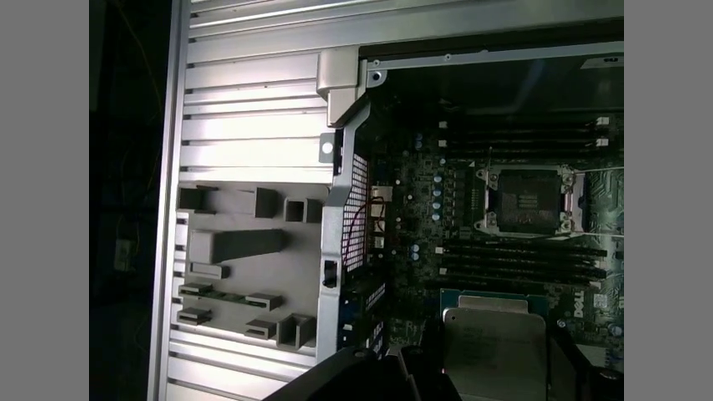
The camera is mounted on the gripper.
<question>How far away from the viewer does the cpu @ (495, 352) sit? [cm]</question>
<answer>14.8</answer>
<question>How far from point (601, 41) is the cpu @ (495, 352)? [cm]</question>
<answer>17.2</answer>
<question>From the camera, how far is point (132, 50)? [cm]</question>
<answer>154.6</answer>
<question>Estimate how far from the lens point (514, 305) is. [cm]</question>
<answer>15.8</answer>
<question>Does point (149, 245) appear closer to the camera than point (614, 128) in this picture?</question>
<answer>Nope.</answer>
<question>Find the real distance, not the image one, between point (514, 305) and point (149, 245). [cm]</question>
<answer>169.5</answer>
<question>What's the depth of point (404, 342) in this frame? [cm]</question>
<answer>33.0</answer>
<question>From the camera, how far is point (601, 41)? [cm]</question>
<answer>17.7</answer>
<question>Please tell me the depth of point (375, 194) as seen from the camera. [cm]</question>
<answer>31.5</answer>
